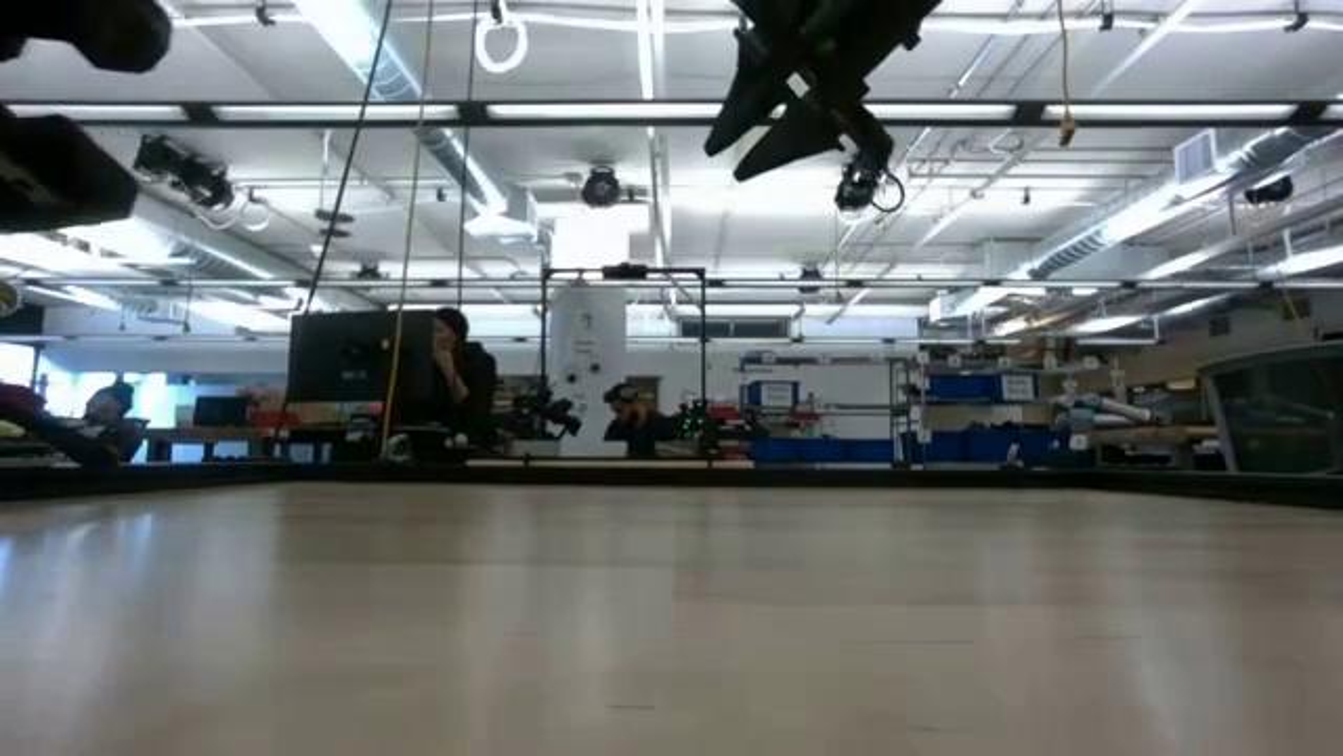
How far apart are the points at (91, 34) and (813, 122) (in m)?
0.391
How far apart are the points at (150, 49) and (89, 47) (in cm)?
2.2
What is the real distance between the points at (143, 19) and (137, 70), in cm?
2.2
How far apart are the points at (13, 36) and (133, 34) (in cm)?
4.2
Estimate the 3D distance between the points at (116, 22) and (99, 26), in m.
0.007
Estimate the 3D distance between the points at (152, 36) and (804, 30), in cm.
34.5
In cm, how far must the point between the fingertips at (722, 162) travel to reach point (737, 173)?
1.7
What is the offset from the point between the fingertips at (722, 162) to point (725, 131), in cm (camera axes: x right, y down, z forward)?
-0.1, -1.2, -3.1
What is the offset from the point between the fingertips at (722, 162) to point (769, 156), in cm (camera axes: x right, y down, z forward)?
3.3, -0.4, -0.2
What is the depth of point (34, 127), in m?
0.275
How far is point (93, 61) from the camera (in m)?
0.266
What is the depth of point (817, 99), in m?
0.485
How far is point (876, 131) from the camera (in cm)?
48.2
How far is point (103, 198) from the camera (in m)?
0.288
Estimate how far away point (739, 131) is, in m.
0.460
